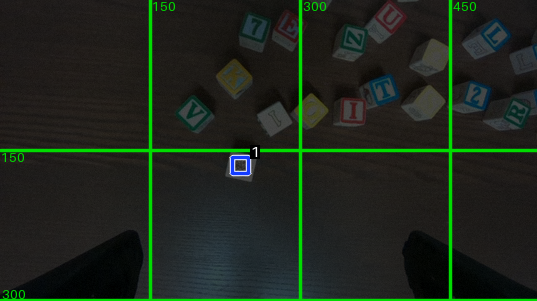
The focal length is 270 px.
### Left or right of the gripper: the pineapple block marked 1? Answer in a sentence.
It's left for the pineapple block marked 1.

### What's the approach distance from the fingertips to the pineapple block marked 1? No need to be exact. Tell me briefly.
Close to 19 cm.

